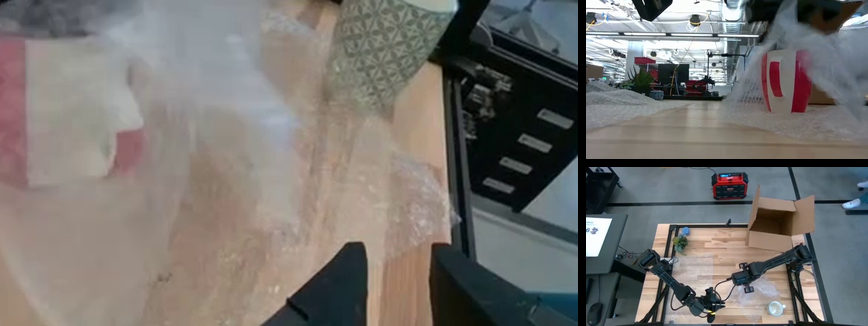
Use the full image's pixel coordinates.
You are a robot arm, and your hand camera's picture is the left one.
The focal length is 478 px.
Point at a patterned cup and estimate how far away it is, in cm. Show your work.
Location: (388, 17)
Edge pixels: (337, 17), (430, 53)
Size in the image = sqrt((430 - 337)**2 + (53 - 17)**2) = 100 px
True size ~ 7.7 cm
Depth = focal length * true size / size in the image = 478 * 7.7 / 100 = 36.8 cm
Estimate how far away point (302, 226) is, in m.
0.31
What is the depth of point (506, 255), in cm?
159.8
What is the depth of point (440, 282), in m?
0.10
